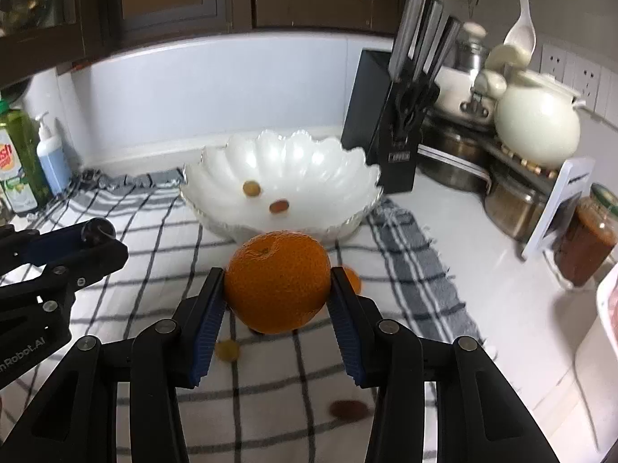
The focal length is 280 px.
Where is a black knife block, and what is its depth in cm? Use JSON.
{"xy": [371, 111], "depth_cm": 39.8}
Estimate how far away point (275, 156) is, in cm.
49.8
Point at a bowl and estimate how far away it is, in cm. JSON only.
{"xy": [328, 186], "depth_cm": 44.9}
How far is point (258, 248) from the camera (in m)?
0.114
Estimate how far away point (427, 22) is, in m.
0.262
